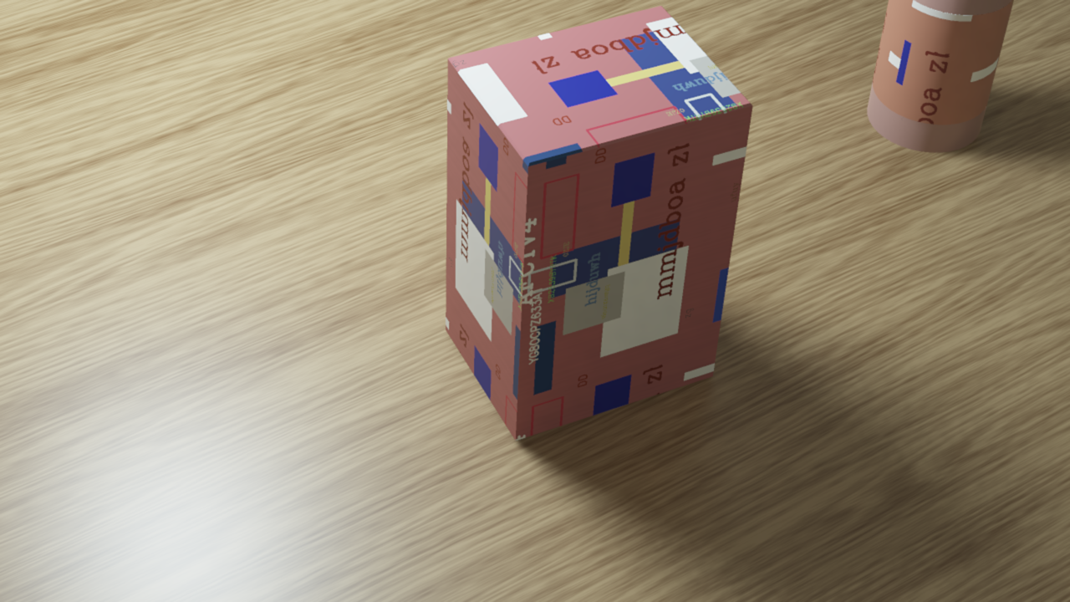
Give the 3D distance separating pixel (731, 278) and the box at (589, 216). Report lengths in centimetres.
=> The straight-line distance between pixel (731, 278) and the box at (589, 216) is 14.1 centimetres.
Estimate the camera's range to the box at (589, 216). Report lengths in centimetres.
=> Measured from the camera, the box at (589, 216) is 59.5 centimetres away.
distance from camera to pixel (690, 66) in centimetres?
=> Pixel (690, 66) sits 60.9 centimetres from the camera.
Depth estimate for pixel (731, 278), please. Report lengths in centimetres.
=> From the look of it, pixel (731, 278) is 72.2 centimetres from the camera.
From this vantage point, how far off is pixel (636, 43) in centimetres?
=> Pixel (636, 43) appears at a camera distance of 61.8 centimetres.
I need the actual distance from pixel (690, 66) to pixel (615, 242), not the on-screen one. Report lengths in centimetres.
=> Pixel (615, 242) lies at a distance from pixel (690, 66) of about 6.3 centimetres.
